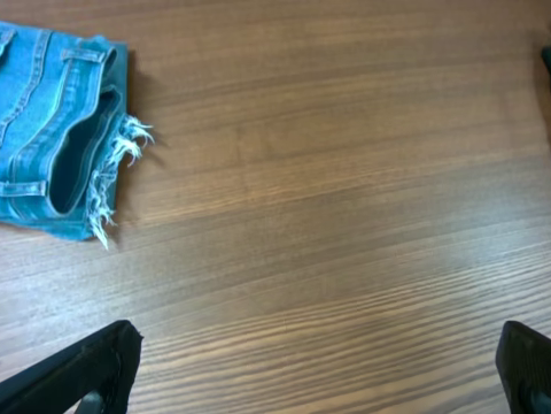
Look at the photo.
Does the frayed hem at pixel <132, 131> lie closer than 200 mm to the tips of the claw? no
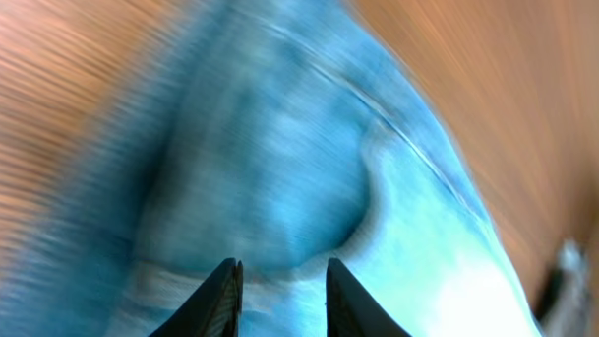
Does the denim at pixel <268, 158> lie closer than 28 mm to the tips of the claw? no
